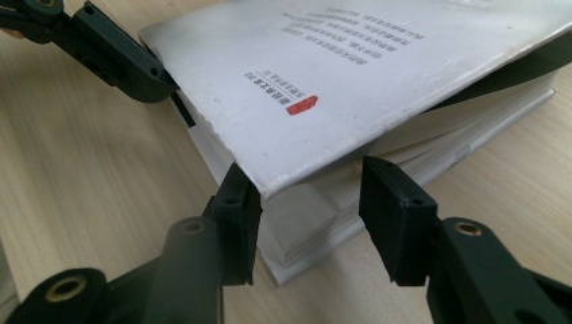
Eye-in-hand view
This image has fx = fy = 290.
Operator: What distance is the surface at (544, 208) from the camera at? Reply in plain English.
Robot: 15cm from the camera.
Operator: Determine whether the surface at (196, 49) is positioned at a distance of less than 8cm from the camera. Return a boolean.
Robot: false
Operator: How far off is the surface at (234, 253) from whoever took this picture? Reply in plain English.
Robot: 7cm from the camera.
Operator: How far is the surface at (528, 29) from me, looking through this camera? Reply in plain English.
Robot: Roughly 9cm from the viewpoint.
